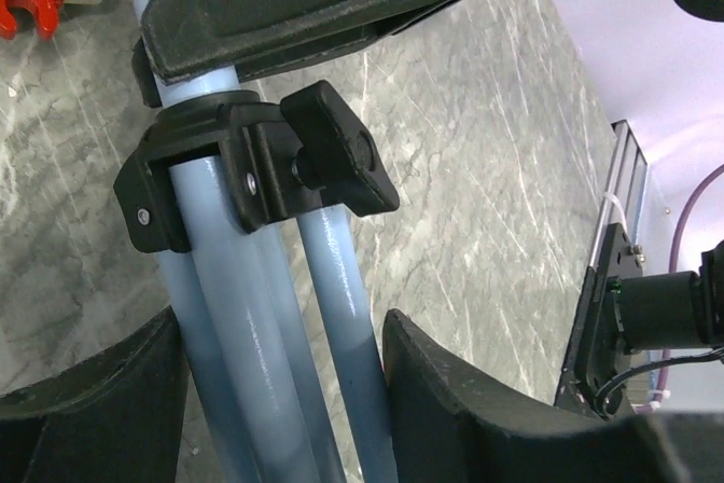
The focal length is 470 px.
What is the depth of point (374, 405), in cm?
12.5
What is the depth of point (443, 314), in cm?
26.3
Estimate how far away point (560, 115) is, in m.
0.437
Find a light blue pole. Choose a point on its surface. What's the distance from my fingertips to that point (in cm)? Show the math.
Where the fingertips would meet: at (293, 316), depth ≈ 14.9 cm
Light blue pole: at (331, 258), depth ≈ 12.1 cm
Forward = object depth − fingertip depth = 12.1 − 14.9 = -2.8 cm
Right of the fingertips ≈ 1.1 cm
Down from the fingertips ≈ -1.8 cm
Straight-line distance = √(forward² + right² + down²) = √((-2.8)² + 1.1² + (-1.8)²) = 3.5 cm
